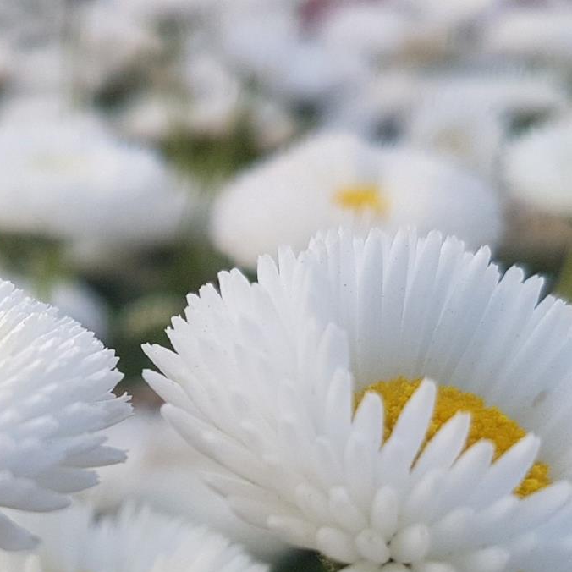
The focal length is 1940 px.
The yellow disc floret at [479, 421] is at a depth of 0.139 m.
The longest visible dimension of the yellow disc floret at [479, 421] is 0.014 m.
